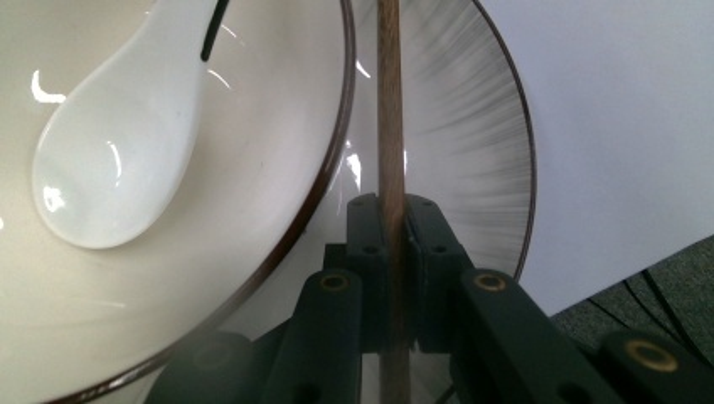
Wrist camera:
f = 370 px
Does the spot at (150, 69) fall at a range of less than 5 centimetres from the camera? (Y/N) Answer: N
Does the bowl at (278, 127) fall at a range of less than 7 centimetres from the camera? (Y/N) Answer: N
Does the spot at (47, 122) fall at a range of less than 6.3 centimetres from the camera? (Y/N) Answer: N
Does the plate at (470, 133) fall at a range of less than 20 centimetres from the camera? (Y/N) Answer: Y
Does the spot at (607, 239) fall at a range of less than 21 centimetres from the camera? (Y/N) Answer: Y
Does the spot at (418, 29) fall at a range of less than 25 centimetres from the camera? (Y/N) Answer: Y
